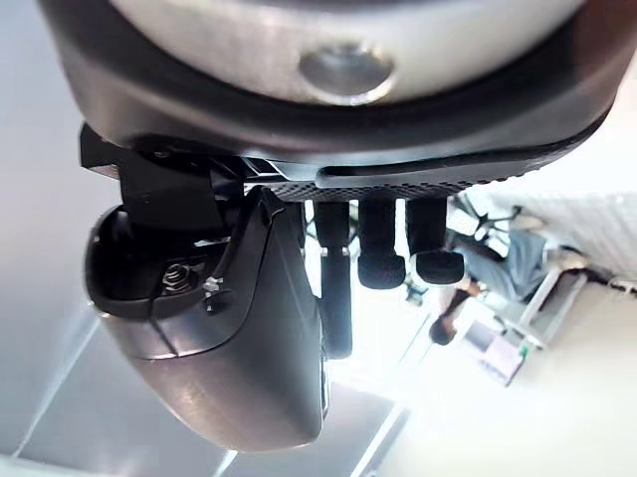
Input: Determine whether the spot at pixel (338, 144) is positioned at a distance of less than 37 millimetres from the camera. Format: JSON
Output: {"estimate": false}
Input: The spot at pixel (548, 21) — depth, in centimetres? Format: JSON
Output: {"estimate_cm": 3.9}
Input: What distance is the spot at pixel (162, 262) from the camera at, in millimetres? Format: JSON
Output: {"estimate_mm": 55}
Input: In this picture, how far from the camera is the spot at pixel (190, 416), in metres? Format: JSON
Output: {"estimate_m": 0.067}
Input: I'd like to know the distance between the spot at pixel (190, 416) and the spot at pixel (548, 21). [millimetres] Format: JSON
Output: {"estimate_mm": 95}
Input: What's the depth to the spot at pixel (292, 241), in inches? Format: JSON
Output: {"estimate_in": 2.9}
